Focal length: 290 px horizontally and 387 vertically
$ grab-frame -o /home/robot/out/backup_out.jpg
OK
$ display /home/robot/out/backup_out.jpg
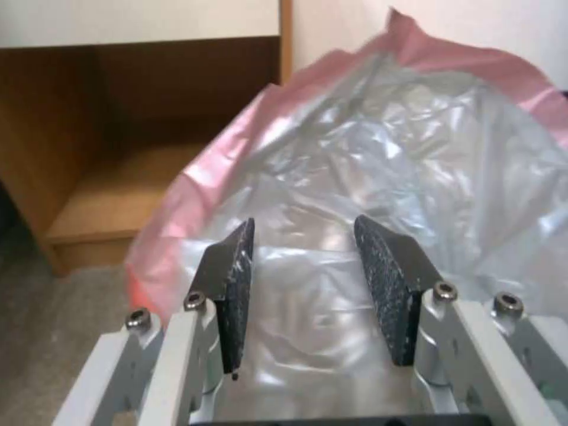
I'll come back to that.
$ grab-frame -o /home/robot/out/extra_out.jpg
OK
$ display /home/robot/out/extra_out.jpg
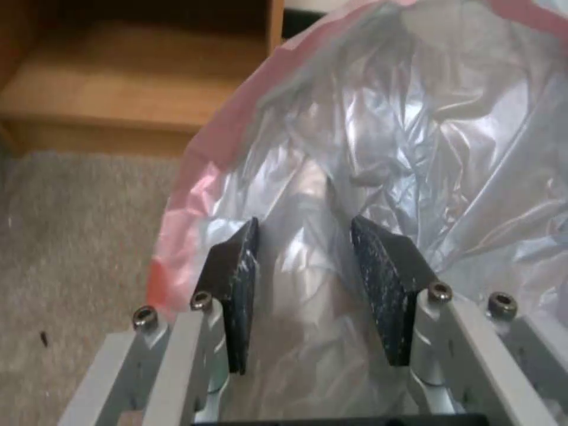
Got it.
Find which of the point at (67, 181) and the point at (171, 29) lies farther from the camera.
Probably the point at (171, 29).

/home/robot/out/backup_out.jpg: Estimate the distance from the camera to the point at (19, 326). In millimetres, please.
424 mm.

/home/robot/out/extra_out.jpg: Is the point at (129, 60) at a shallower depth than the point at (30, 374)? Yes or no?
no

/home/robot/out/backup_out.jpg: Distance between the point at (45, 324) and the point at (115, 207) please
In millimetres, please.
Around 164 mm, point to point.

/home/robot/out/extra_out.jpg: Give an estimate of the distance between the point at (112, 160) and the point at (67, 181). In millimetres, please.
I get 65 mm.

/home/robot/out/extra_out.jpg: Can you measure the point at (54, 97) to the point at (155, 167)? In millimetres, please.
Roughly 158 mm.

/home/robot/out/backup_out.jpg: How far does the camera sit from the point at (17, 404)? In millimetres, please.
Estimated at 362 mm.

